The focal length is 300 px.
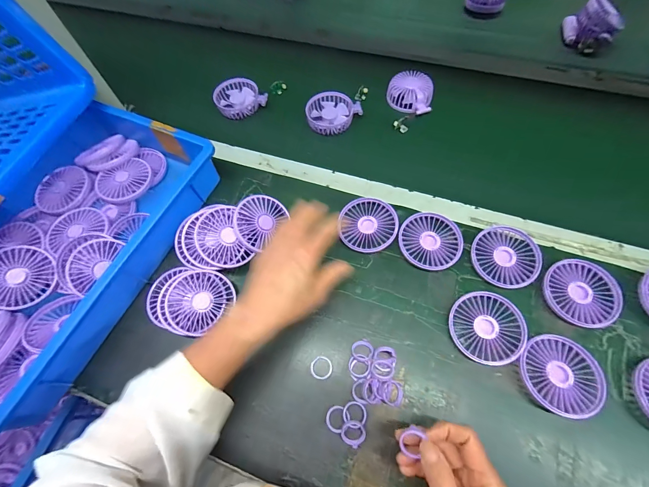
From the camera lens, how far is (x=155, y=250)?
432 mm

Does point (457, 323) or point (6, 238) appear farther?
point (6, 238)

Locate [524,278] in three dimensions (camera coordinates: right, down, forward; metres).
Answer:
(0.270, 0.047, 0.404)

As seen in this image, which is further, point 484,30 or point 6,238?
point 484,30

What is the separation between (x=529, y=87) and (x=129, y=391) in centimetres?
86.0

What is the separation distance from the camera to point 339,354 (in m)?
0.39

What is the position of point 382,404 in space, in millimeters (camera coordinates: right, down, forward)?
(69, 194, 360)

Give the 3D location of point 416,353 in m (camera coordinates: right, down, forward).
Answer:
(0.117, 0.141, 0.383)

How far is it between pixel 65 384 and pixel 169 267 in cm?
18.3

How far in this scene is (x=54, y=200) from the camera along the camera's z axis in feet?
1.58

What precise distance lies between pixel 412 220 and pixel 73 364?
48.4 cm

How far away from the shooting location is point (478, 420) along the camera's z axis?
346 mm

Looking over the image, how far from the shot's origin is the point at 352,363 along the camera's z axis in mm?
380

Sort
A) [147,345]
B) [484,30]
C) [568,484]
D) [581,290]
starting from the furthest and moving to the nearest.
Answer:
[484,30]
[147,345]
[581,290]
[568,484]

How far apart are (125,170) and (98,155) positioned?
0.05 meters

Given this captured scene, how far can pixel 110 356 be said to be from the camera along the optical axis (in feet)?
1.34

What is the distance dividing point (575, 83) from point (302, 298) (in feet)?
2.30

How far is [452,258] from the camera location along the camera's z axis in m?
0.42

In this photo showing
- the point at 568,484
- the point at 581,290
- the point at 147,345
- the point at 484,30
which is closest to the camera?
the point at 568,484

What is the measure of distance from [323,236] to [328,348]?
0.15 metres

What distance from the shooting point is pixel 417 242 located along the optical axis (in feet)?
1.42

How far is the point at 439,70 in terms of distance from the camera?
2.269ft

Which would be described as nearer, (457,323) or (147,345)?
(457,323)
